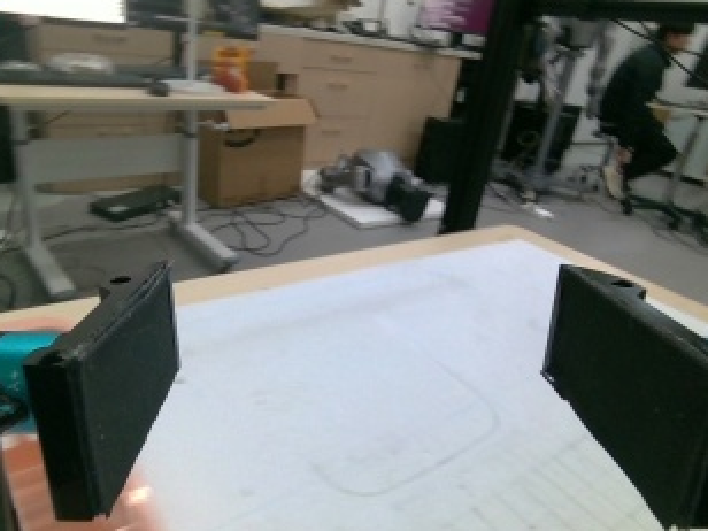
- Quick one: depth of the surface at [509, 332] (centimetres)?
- Maybe 46.4 centimetres.
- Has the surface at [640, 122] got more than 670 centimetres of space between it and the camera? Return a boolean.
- False
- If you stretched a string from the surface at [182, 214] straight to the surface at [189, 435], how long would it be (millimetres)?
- Around 1823 millimetres.
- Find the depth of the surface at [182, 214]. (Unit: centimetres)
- 198.2 centimetres from the camera.
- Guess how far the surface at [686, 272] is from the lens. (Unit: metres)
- Roughly 2.562 metres from the viewpoint.
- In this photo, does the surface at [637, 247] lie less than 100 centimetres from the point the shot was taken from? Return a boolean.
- False
